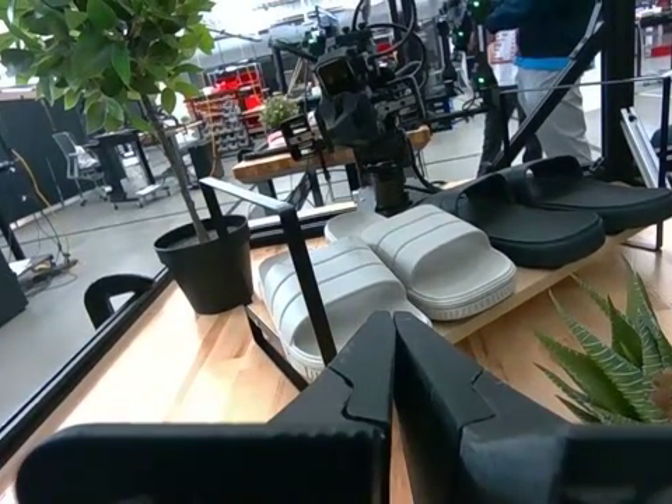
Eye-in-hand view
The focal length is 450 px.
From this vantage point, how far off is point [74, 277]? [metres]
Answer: 3.908 metres
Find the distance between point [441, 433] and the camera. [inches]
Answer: 2.6 inches
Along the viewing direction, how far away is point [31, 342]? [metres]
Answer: 2.920 metres
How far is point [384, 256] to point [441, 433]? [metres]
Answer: 0.328 metres
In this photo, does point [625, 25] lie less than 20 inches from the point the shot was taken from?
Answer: no
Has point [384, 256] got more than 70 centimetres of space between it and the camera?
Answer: no
